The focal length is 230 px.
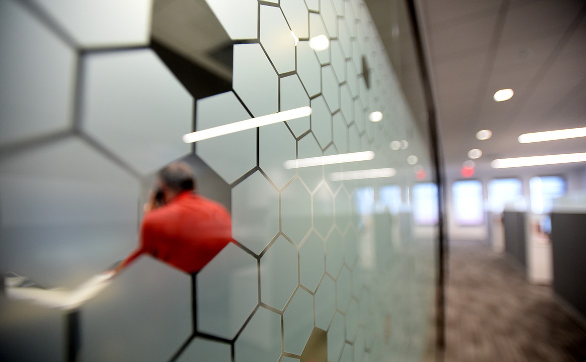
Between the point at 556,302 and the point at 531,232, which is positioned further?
the point at 531,232

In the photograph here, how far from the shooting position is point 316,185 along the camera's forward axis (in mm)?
306

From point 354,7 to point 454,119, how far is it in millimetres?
2631

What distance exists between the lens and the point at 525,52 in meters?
1.44

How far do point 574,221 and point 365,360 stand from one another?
7.84 feet

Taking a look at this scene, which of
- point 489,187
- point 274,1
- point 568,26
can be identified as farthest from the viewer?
point 489,187

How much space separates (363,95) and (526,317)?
8.24 feet

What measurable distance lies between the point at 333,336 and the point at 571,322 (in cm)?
265

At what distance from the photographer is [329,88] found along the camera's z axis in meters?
0.36

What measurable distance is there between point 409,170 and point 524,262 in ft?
10.8

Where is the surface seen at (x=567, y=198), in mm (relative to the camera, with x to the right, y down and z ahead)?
(2432, 155, 2070)

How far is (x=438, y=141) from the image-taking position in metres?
2.72

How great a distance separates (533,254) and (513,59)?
2514 mm

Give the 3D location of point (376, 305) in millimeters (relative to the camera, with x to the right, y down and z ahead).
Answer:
(194, 290, 545)

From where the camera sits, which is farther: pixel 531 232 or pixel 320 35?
pixel 531 232

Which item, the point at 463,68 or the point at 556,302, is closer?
the point at 463,68

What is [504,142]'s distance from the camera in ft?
6.72

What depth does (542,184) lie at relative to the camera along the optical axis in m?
2.93

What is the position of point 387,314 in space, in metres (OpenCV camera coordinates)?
(0.26, 0.36, 0.63)

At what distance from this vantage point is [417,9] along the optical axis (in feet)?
4.01

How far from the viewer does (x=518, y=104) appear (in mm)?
1347

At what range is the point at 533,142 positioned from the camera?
1359 mm

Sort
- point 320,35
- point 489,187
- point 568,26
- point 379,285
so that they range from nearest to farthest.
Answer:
point 320,35
point 379,285
point 568,26
point 489,187
